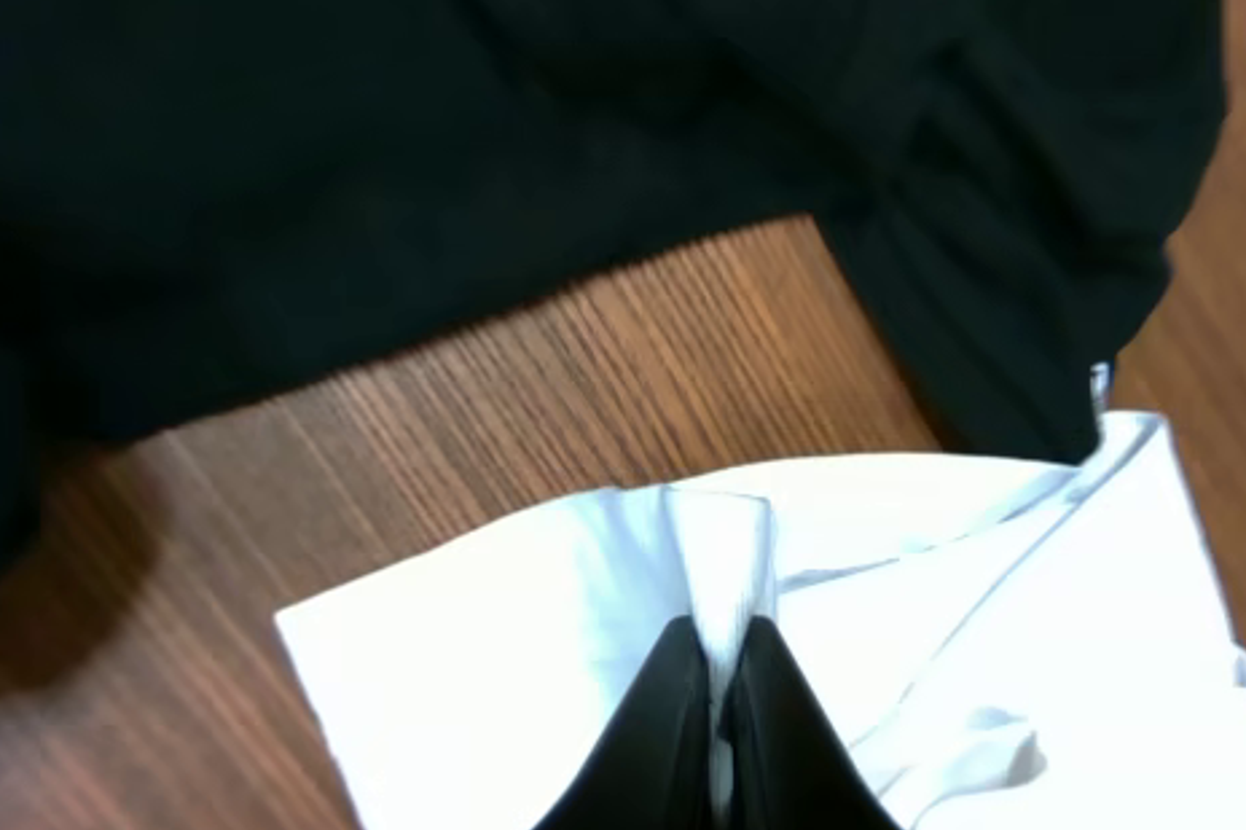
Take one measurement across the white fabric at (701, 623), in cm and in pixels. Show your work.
Actual size ~ 18.6 cm
Edges: (280, 623), (1228, 623)
Apparent size = 1228 - 280 = 948 px
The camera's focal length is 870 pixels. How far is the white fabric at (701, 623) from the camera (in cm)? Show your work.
Distance = focal length * actual size / apparent size = 870 * 18.6 / 948 = 17.1 cm
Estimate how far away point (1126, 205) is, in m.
0.19
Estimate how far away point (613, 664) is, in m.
0.15
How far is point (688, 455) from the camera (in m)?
0.17
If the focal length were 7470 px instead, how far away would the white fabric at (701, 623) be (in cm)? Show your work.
Distance = focal length * actual size / apparent size = 7470 * 18.6 / 948 = 146.6 cm
